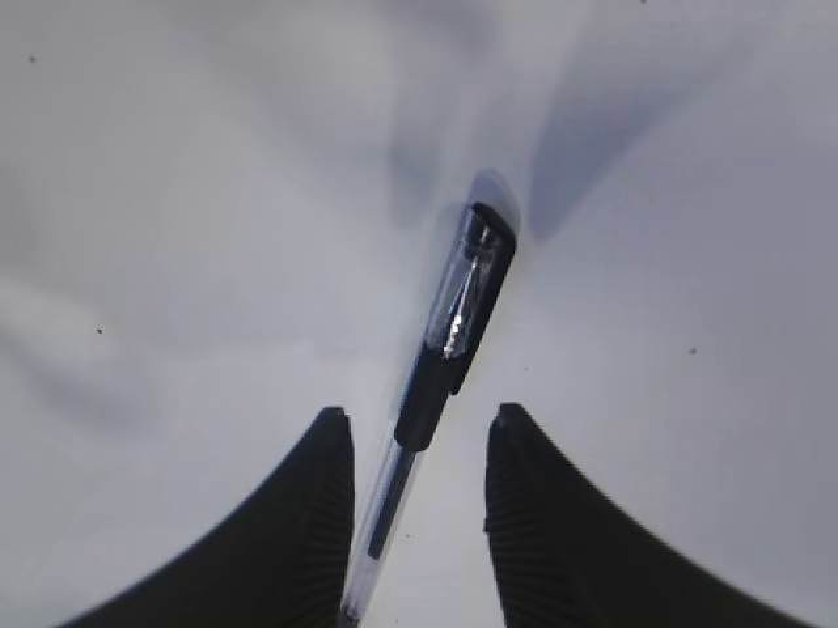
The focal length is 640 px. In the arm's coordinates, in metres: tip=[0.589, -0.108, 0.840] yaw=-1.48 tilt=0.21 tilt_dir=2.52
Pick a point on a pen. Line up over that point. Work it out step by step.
Pen: at (485, 241)
Spot straight below the gripper: (433, 309)
Offset right in the image ≈ 0.011 m
Offset up in the image ≈ 0.020 m
Image right, in the arm's axes = (cos(yaw), sin(yaw)) = (cos(-1.48), sin(-1.48)) = (0.091, -0.996)
Image up, in the arm's axes = (-sin(yaw), cos(yaw)) = (0.996, 0.091)
Move = offset right × image right + offset up × image up = 0.011 × (0.091, -0.996) + 0.020 × (0.996, 0.091) = (0.021, -0.009) m
Goal = tip + move = (0.589, -0.108) + (0.021, -0.009) = (0.610, -0.117) m
Distance to move = √(0.021² + (-0.009)²) = 0.023 m
Lined up to begin with (within 0.02 m)? 0.023 ≥ 0.02, so no
